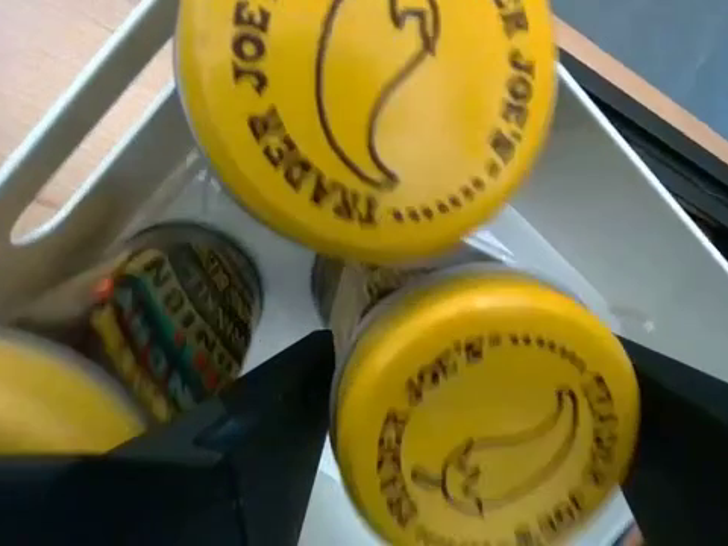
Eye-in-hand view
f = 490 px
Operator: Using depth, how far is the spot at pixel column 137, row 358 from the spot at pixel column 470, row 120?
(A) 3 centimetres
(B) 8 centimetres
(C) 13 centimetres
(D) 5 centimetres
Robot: (B)
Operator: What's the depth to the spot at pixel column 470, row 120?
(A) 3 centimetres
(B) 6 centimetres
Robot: (B)
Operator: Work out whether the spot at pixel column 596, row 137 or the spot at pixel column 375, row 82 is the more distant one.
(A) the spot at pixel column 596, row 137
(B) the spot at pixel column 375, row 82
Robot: (A)
